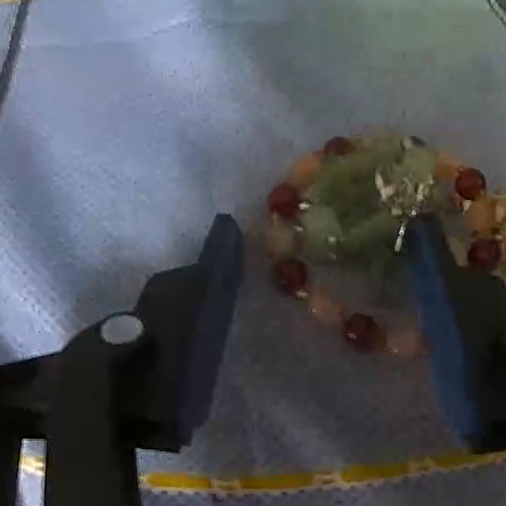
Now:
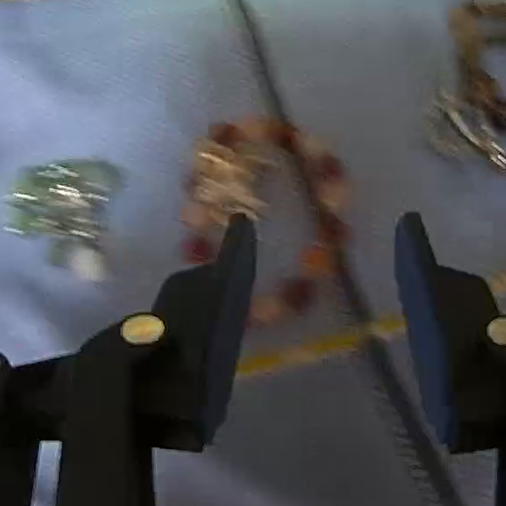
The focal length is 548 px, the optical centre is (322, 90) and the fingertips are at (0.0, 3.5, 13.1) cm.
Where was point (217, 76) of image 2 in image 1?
[489, 93]
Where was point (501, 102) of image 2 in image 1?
out of view
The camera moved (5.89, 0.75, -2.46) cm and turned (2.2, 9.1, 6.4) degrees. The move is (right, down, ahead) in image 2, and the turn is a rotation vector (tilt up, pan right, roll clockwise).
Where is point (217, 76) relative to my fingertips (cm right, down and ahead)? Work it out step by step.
In image 1: (489, 93)
Lens distortion: small
Without the rotation = (489, 93) rotated by (-2.2, -9.1, -6.4) degrees = (398, 100)
Parallax in x = 398 - 217 = 181 px
Pixels from centre = 398 - 322 = 76 px
Depth = (focal length * move right - pixels from centre * move ahead) / parallax = (548 * 5.89 - 76 * (-2.46)) / 181 = (3227.72 - (-186.96)) / 181 = 3414.68 / 181 = 18.9 cm
Right of the camera = (x - centre x) * depth / focal length = (217 - 322) * 18.9 / 548 = -3.6 cm
Down from the camera = (y - centre y) * depth / focal length = (76 - 90) * 18.9 / 548 = -0.5 cm
From the fingertips = (right, down, depth) - fingertips = (-3.6, -0.5, 18.9) - (0.0, 3.5, 13.1) = (-3.6, -4.0, 5.8) cm
Between the fingers? no
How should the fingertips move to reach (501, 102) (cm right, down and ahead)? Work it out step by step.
In image 1: out of view, so can't triangulate
Estimated depth ≈ 17.7 cm
Right of the camera ≈ 6.0 cm
Down from the camera ≈ 0.4 cm
From the fingertips = (right, down, depth) - fingertips = (6.0, 0.4, 17.7) - (0.0, 3.5, 13.1) = (6.0, -3.1, 4.6) cm
Between the fingers? no
